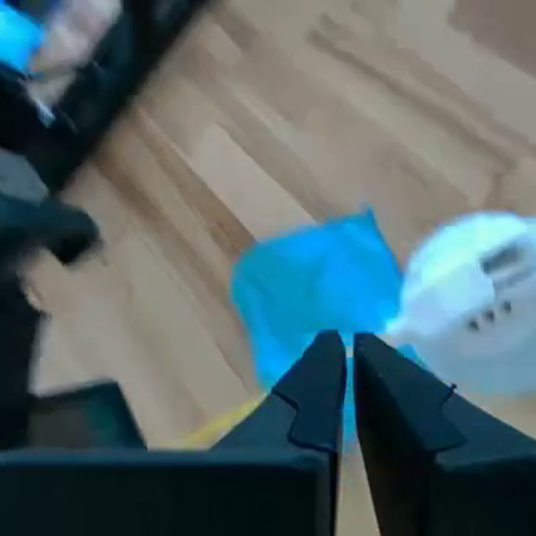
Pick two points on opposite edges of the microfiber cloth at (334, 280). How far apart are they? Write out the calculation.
Real size ≈ 11.8 cm
Opposite edges: (246, 325), (391, 252)
Apparent size = √((391 − 246)² + (325 − 252)²) = 162 px
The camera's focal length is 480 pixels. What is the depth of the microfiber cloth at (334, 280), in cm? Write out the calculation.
Distance = focal length × real size ÷ apparent size = 480 × 11.8 ÷ 162 = 35.0 cm
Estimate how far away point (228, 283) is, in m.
0.42
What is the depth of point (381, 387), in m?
0.08
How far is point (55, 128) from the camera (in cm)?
50.4
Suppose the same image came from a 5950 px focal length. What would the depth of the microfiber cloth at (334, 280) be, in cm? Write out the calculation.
Distance = focal length × real size ÷ apparent size = 5950 × 11.8 ÷ 162 = 433.4 cm
